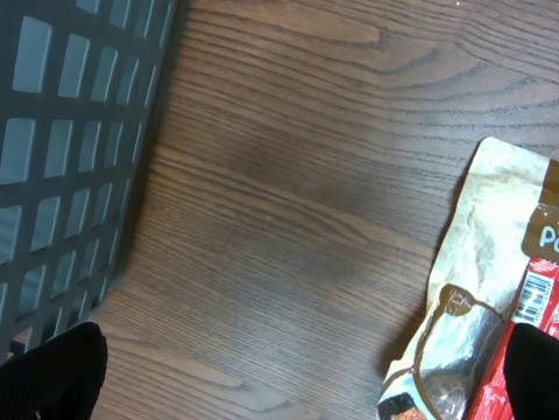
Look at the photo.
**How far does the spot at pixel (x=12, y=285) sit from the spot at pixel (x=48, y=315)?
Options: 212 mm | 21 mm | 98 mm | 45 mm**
45 mm

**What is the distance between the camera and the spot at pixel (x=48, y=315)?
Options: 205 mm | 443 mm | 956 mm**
205 mm

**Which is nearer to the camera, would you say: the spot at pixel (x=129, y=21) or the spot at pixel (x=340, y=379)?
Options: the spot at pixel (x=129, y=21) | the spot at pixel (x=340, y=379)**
the spot at pixel (x=129, y=21)

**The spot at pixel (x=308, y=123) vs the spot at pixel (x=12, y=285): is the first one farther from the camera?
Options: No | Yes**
Yes

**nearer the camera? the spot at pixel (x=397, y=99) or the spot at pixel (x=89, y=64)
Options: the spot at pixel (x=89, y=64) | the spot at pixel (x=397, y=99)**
the spot at pixel (x=89, y=64)

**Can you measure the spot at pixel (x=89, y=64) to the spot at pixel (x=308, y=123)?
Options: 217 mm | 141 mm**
141 mm

